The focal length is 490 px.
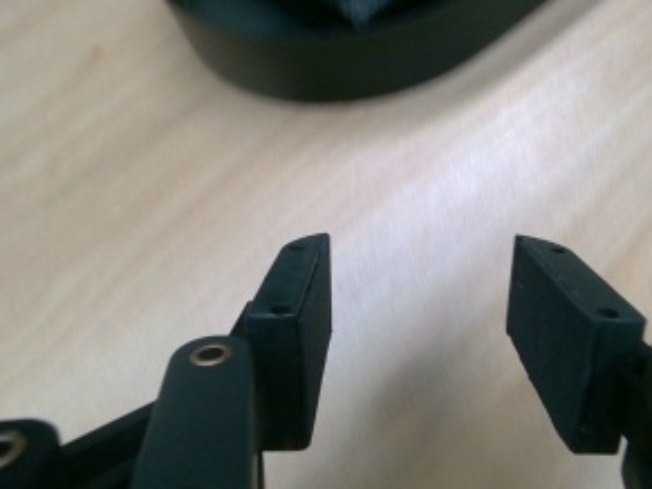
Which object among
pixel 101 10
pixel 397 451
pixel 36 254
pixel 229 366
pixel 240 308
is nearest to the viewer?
pixel 229 366

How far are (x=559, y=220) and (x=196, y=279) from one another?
0.369 feet

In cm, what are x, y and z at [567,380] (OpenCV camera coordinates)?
(3.9, 2.2, 7.5)

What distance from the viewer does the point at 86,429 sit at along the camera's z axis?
0.470ft

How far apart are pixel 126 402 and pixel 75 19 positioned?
183 mm

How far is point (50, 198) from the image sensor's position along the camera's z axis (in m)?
0.186

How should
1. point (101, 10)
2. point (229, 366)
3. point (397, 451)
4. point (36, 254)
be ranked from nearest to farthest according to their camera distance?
point (229, 366) < point (397, 451) < point (36, 254) < point (101, 10)

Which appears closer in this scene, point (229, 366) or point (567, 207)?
point (229, 366)

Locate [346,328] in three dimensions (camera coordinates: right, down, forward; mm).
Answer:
(6, 24, 139)

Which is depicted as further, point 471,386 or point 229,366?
point 471,386

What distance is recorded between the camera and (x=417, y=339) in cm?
13.2

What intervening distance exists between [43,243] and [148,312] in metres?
0.053

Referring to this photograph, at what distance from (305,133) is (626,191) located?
106 mm

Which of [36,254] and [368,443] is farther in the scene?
[36,254]

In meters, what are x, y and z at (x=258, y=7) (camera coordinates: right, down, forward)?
(-0.028, -0.100, 0.209)

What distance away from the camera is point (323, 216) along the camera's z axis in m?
0.157

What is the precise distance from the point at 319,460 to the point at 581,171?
113 millimetres

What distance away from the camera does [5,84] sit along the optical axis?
0.223 m

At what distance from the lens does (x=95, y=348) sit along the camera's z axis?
15.4cm

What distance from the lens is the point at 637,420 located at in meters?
0.066

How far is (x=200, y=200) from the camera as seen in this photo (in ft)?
0.560

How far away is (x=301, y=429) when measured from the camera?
79 mm

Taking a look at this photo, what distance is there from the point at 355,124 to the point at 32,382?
130mm
